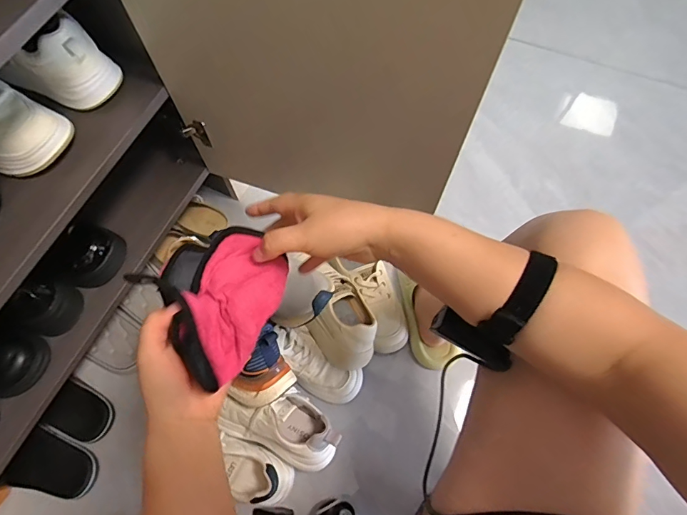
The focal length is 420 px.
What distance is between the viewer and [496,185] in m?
0.945

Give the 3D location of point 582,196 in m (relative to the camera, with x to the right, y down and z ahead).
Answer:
(0.525, -0.135, 0.957)

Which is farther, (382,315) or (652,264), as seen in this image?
(652,264)

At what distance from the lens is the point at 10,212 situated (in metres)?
0.533

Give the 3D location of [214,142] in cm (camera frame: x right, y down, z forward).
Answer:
(-21.6, -19.1, 68.8)

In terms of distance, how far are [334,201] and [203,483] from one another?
0.249 m

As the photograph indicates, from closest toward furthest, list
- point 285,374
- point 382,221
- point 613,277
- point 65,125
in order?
point 382,221, point 613,277, point 65,125, point 285,374

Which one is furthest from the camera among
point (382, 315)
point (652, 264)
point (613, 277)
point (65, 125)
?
point (652, 264)

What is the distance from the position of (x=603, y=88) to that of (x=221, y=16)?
941 millimetres

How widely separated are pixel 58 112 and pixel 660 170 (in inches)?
45.33

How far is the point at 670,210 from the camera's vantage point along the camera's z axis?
92.1 cm

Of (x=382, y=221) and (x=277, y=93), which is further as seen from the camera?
(x=277, y=93)

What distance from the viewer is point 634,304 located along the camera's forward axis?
0.312 m

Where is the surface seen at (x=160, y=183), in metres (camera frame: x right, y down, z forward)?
(-0.348, -0.140, 0.782)

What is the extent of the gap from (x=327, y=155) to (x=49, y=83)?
392mm

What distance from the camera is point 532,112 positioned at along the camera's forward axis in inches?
40.69

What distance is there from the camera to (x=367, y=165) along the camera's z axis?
65.0cm

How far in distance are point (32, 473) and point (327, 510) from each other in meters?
0.530

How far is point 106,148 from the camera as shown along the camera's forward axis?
591mm

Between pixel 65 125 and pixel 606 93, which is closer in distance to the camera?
pixel 65 125

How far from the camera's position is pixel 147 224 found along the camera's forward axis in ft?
2.559

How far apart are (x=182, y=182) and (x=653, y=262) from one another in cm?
96.4

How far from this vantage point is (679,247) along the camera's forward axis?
2.936 feet
